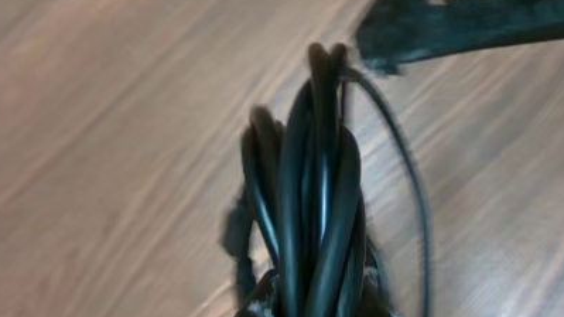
Prompt: Let me know the depth of the spot at pixel (174, 302).
Response: Roughly 403 mm from the viewpoint.

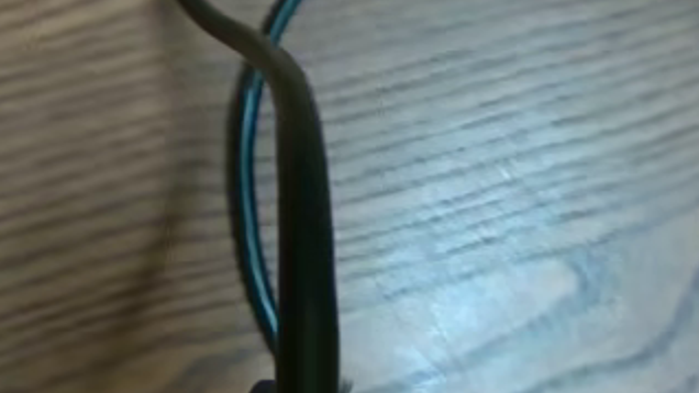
Prompt: Let me know the depth of the spot at pixel (370, 273).
Response: Roughly 161 mm from the viewpoint.

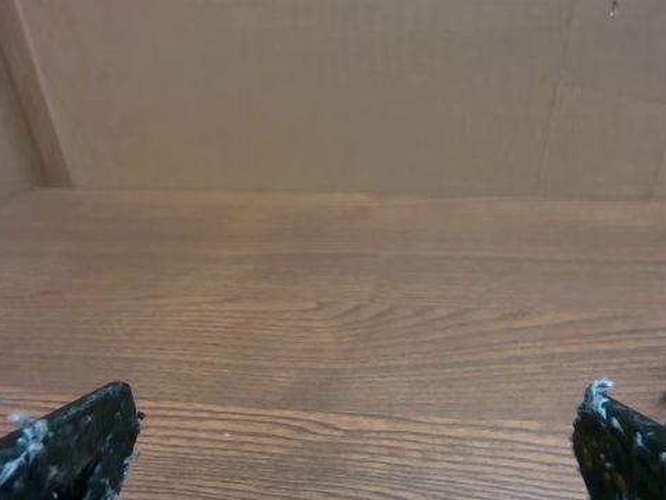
Prompt: Let me know the depth of the spot at pixel (523, 349).
Response: Roughly 341 mm from the viewpoint.

